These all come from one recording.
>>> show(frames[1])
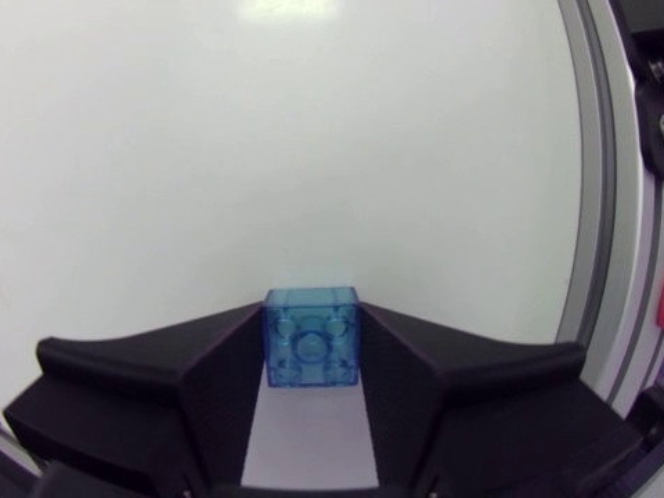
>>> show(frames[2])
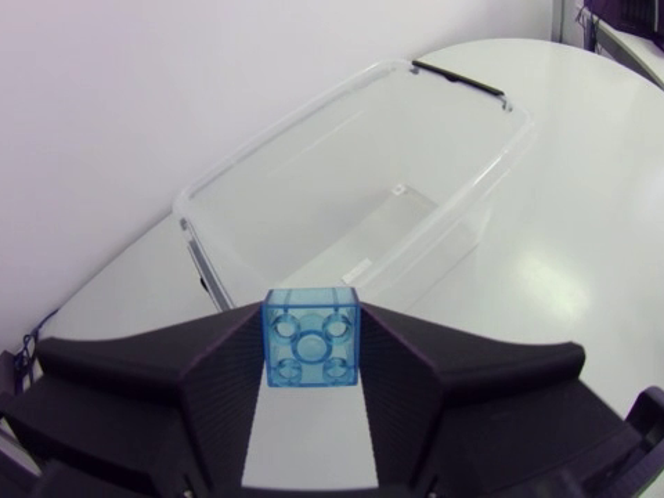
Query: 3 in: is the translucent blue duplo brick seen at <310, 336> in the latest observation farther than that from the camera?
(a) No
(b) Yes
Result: (b)
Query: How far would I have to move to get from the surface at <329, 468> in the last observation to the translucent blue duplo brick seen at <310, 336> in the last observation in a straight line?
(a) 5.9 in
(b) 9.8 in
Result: (b)
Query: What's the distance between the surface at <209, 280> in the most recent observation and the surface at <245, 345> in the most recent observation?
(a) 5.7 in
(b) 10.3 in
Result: (a)
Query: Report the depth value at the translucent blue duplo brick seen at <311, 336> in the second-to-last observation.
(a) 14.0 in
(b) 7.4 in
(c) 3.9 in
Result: (c)
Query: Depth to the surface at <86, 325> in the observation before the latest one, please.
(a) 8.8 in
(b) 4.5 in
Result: (b)
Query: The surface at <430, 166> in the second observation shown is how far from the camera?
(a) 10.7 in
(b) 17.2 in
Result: (b)
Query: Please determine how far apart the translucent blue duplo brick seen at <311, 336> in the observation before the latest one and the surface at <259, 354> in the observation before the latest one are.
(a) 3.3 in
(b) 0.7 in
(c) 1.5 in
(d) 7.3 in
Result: (b)
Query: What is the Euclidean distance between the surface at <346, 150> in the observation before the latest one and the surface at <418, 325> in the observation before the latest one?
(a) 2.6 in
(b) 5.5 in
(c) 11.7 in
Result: (a)
